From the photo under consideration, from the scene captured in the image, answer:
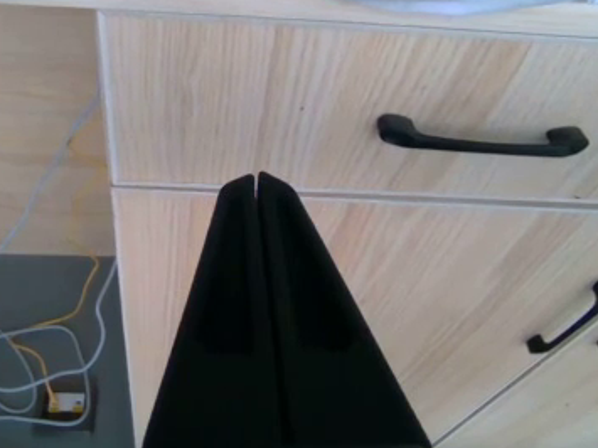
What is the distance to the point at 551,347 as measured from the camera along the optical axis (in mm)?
556

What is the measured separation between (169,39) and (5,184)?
0.827m

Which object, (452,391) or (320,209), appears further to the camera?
(452,391)

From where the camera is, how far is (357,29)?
0.273m

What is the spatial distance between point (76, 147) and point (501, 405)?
734mm

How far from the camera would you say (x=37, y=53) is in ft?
2.456

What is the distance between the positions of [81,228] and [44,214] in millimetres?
79

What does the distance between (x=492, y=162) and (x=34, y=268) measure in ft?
3.333

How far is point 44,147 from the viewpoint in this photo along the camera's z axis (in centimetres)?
89.0

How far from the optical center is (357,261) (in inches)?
16.77

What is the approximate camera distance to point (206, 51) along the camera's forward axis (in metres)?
0.271

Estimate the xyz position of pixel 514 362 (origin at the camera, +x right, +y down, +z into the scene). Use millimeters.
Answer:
(220, 144, 611)

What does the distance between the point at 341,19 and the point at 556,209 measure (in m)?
0.221

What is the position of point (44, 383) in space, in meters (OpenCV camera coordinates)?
(-0.473, 0.300, 0.986)

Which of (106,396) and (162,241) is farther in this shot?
(106,396)

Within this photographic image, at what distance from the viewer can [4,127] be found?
0.845m

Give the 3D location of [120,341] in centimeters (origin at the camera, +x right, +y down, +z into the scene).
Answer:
(-35.2, 23.5, 106.8)

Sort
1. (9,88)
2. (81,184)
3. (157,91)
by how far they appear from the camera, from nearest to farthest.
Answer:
(157,91) < (9,88) < (81,184)

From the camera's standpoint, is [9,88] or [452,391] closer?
[452,391]

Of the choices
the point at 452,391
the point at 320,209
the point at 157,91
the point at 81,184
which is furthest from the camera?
the point at 81,184

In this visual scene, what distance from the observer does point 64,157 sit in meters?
0.913

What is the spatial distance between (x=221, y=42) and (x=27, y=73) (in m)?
0.636

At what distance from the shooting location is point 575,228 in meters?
0.420
